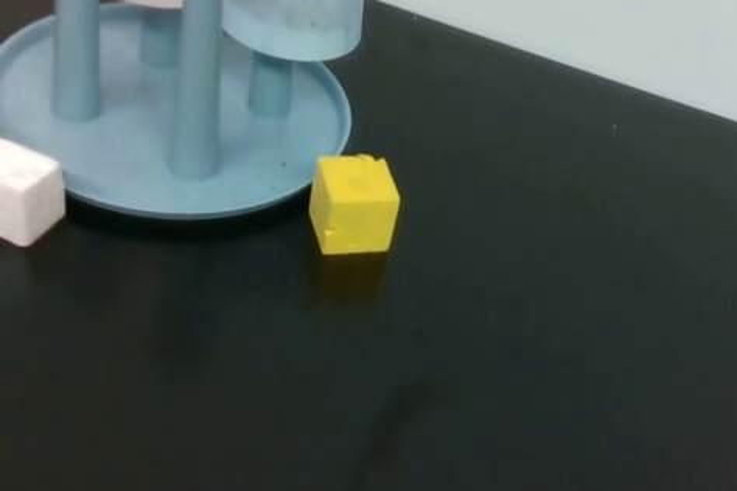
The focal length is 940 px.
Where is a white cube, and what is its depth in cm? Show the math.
Position in the image: (33, 188)
Edges: (32, 151), (32, 243)
Size in the image = 243 - 151 = 92 px
Physical size: about 3.3 cm
Distance = focal length * physical size / size in the image = 940 * 3.3 / 92 = 33.7 cm
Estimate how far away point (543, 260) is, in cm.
41.0
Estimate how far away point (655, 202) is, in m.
0.462
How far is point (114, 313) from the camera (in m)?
0.331
